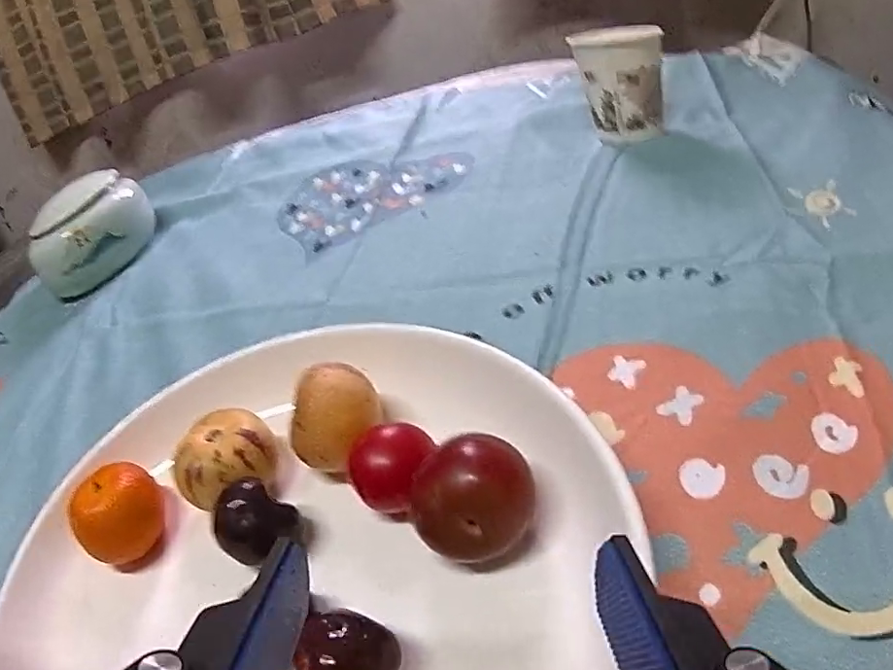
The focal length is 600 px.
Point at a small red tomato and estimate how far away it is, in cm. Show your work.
Pixel: (390, 453)
Endpoints: (368, 506), (404, 422)
Apparent span = √((404 - 368)² + (506 - 422)²) = 91 px
Actual span ≈ 3.2 cm
Depth = focal length · actual span / apparent span = 600 · 3.2 / 91 = 21.1 cm
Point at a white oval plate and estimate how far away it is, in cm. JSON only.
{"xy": [508, 669], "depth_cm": 16.5}
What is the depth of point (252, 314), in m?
0.361
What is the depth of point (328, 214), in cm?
44.4
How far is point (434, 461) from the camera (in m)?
0.183
